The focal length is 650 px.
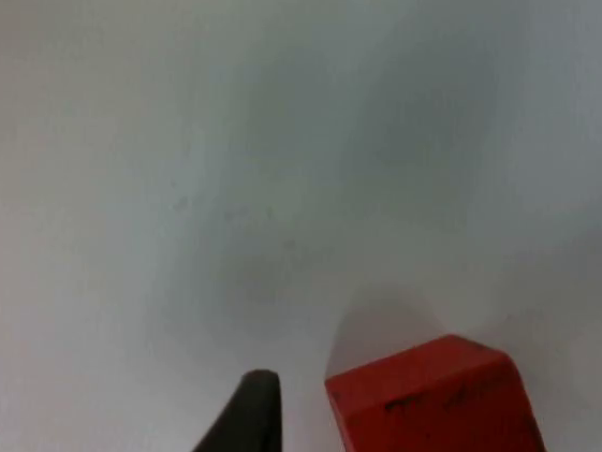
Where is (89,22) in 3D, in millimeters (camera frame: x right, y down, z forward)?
(-73, -70, 230)

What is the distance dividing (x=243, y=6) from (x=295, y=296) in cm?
10.4

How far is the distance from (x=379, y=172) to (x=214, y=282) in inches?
2.73

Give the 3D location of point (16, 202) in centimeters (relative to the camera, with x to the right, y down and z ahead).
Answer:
(-9.4, -0.8, 21.9)

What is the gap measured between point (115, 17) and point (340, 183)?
97 millimetres

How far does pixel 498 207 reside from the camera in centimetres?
23.1

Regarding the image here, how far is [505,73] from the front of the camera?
0.781 feet

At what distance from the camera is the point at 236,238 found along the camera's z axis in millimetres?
223

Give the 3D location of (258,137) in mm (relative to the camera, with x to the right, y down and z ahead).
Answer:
(-15, -31, 229)

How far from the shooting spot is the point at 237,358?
218mm

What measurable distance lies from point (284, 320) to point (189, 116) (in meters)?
0.078

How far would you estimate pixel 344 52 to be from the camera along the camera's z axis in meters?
0.235

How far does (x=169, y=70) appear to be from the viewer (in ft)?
0.753

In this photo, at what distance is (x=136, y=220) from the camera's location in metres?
0.221

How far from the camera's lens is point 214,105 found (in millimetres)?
229

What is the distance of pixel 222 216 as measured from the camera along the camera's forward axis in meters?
0.224

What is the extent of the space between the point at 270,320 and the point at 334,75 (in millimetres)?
89

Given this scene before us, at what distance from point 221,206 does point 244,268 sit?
0.023 m
